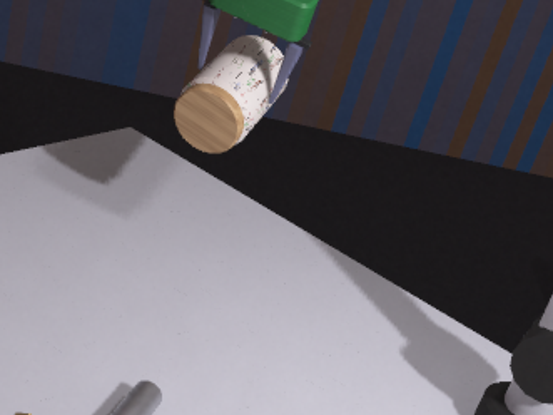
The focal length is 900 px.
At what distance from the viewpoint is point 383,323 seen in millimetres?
1009

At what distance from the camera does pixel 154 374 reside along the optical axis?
821 millimetres

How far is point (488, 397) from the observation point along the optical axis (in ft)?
2.87

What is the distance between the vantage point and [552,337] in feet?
2.65

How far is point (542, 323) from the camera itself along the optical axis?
0.83 m

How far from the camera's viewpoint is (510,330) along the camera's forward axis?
252.9 centimetres

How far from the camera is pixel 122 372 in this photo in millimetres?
810
